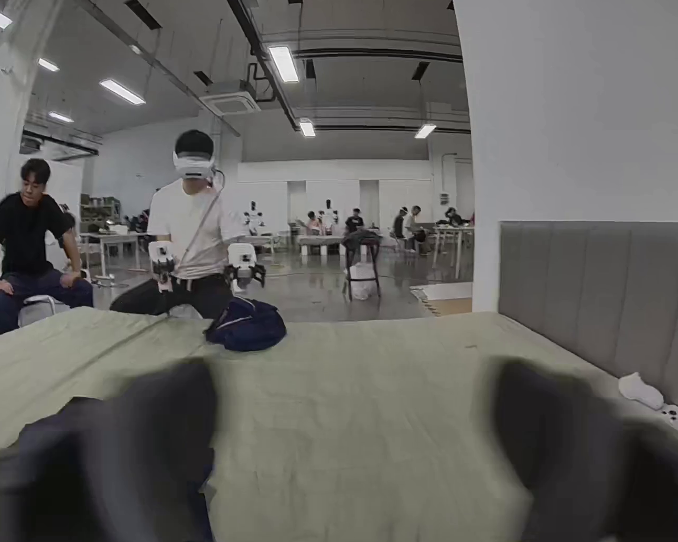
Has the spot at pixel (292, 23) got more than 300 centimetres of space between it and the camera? Yes
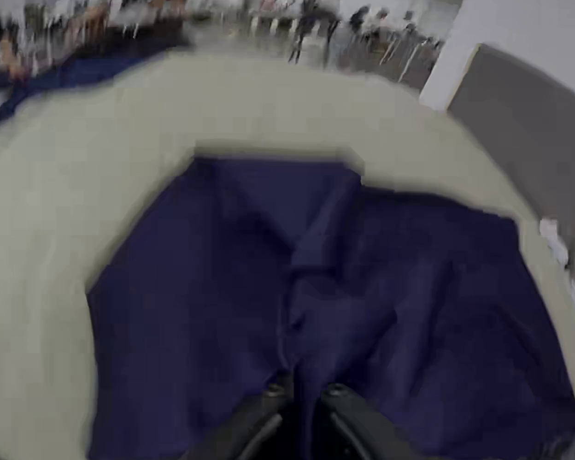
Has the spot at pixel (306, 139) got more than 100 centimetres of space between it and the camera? No
